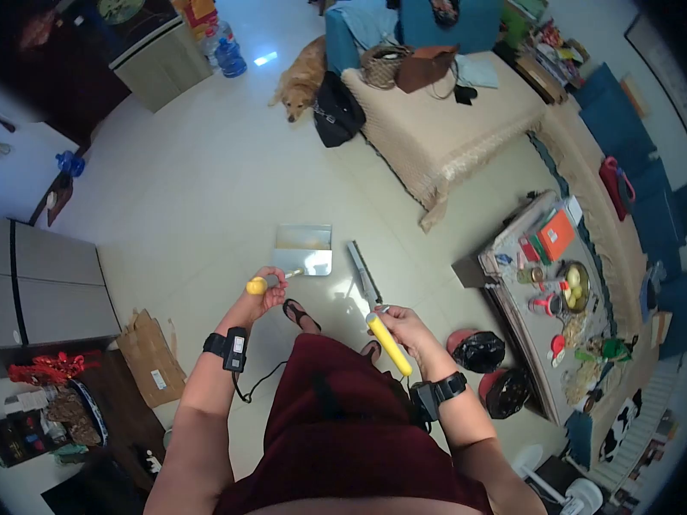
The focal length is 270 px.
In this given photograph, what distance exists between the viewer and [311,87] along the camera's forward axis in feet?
4.622

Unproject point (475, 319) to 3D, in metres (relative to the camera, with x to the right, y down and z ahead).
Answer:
(0.705, 0.321, 1.259)

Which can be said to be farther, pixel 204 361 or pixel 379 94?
pixel 379 94

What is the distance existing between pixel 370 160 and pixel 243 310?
120.6cm

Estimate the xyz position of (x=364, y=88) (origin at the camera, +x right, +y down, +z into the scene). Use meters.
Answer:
(0.116, -0.842, 1.127)

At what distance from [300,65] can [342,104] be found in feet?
1.751

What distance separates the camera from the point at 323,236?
1.201 meters

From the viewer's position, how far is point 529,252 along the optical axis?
0.933m

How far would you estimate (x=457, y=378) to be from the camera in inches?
14.30

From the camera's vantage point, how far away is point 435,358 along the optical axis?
0.387m

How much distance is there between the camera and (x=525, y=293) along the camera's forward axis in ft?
3.059

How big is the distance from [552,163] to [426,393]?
190.2cm

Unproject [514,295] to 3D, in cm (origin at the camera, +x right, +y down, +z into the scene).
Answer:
(72.6, 15.4, 94.1)

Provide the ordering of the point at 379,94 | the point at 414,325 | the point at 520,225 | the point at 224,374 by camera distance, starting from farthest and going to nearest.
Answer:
the point at 379,94, the point at 520,225, the point at 414,325, the point at 224,374

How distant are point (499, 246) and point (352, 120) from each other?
0.961 m

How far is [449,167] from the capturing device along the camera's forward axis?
1.060 meters

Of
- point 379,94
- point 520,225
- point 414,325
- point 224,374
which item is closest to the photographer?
point 224,374

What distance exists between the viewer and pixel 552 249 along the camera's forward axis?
796 millimetres

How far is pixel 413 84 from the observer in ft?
3.513

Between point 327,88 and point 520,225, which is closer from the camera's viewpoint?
point 520,225

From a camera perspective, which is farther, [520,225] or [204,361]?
[520,225]

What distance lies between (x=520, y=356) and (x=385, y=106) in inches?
55.99

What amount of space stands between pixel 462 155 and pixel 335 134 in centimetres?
69.9
